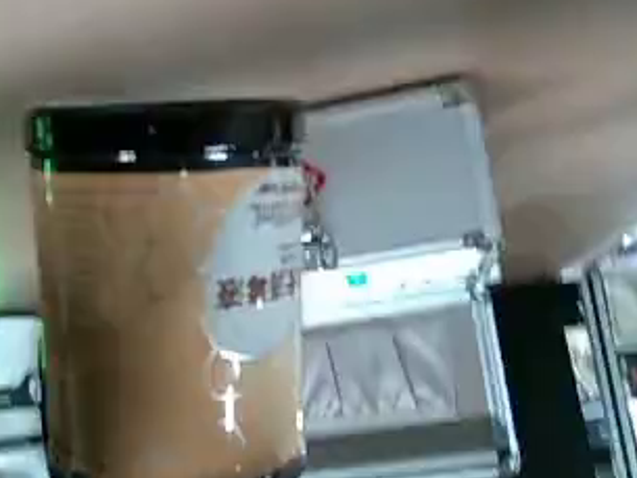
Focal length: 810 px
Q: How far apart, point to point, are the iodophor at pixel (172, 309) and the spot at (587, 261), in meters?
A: 1.589 m
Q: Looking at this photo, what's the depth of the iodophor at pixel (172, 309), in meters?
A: 0.111 m
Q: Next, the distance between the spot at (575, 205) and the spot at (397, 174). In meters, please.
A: 0.567 m
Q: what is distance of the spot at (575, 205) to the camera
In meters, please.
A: 1.051 m
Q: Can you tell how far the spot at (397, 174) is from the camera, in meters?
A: 0.550 m
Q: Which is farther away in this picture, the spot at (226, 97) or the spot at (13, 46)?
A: The spot at (226, 97)
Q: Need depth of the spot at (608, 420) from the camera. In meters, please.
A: 1.731 m
